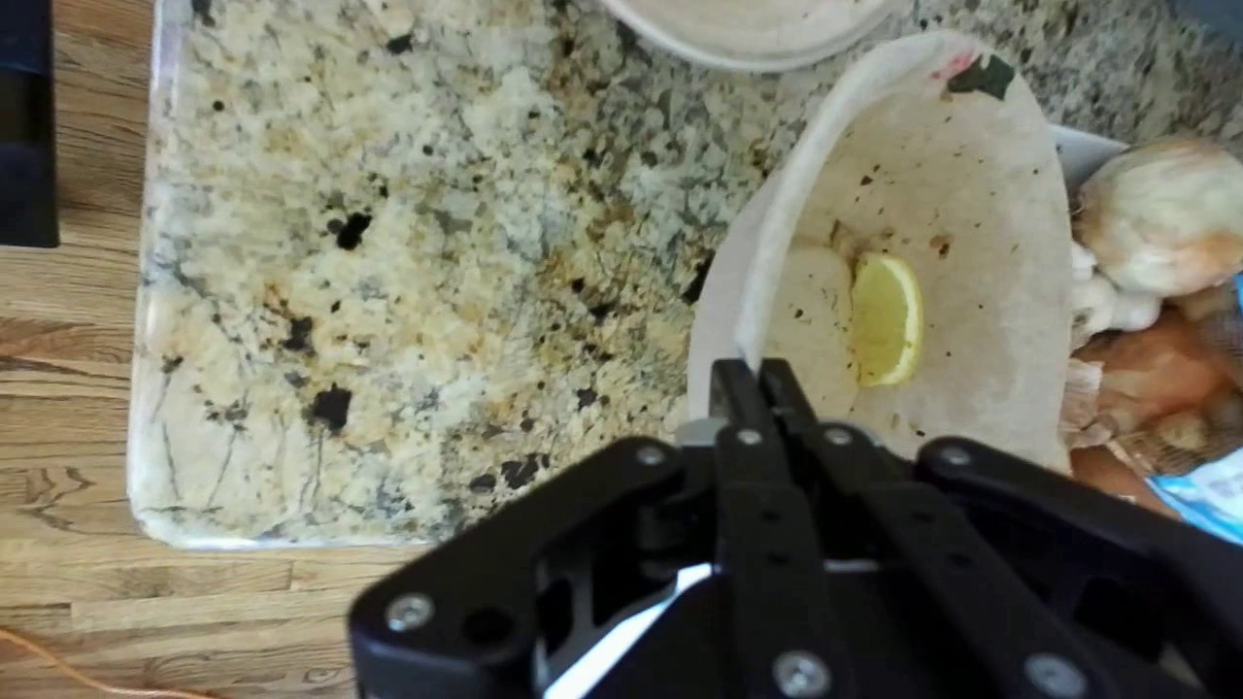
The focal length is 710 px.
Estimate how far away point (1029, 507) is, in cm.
10.8
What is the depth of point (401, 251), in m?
0.308
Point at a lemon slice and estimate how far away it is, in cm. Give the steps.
Pixel: (887, 302)
Edges: (887, 254), (887, 384)
Size in the image = 384 - 254 = 130 px
Real size ≈ 4.5 cm
Depth = focal length · real size / size in the image = 710 · 4.5 / 130 = 24.6 cm
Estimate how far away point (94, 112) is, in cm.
100.2
